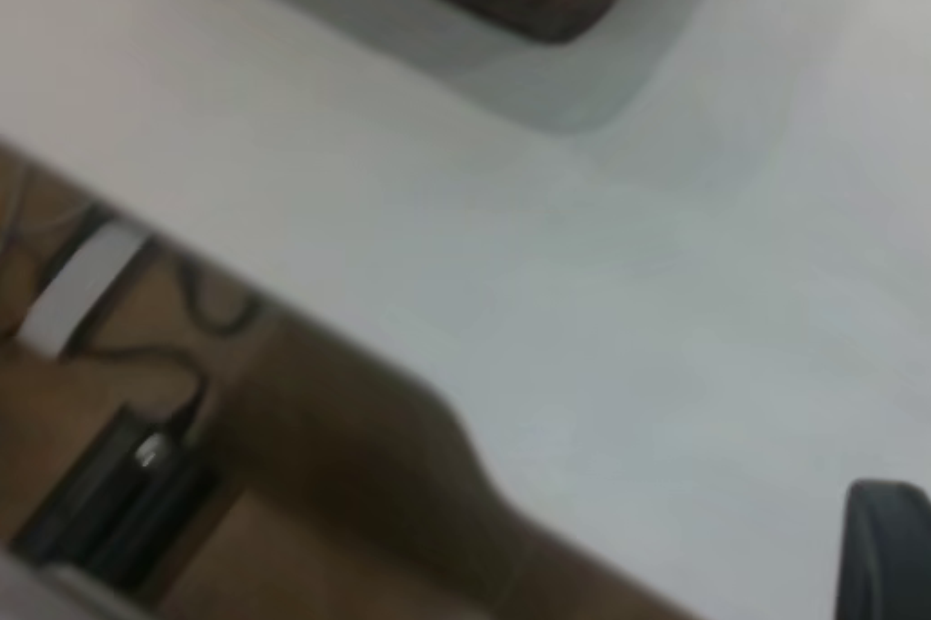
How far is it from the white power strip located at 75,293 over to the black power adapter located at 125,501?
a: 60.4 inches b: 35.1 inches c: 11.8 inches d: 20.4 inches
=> c: 11.8 inches
